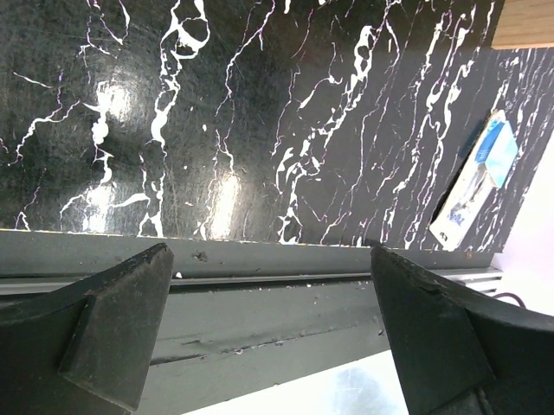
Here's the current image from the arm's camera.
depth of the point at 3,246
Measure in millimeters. 196
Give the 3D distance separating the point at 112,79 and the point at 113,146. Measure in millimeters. 38
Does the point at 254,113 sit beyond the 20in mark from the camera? no
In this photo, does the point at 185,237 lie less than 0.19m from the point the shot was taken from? no
